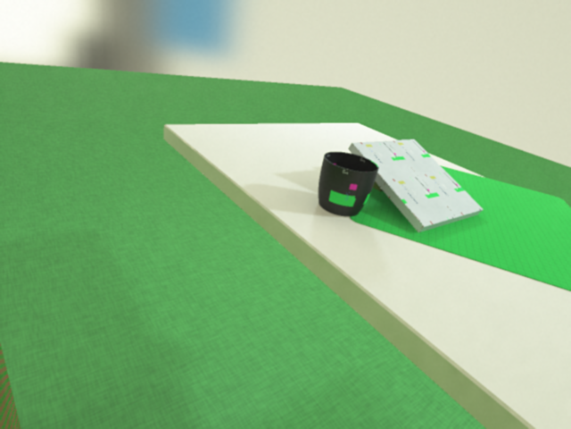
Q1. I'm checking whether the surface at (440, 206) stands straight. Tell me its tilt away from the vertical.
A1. approximately 69 degrees

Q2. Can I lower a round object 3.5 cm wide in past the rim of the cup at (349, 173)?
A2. yep

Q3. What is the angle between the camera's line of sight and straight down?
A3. approximately 63 degrees

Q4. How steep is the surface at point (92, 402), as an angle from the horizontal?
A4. approximately 0 degrees

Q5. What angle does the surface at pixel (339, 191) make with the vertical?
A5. approximately 5 degrees

